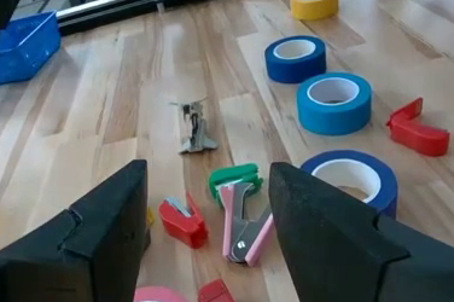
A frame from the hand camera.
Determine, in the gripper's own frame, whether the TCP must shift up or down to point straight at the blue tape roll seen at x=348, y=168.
To aim directly at the blue tape roll seen at x=348, y=168, the end effector must shift, in its own frame, down.
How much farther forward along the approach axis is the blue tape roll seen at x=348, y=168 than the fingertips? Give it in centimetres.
14.3 cm ahead.
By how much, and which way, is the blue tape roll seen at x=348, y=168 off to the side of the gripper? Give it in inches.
For the blue tape roll seen at x=348, y=168: 4.2 in to the right.
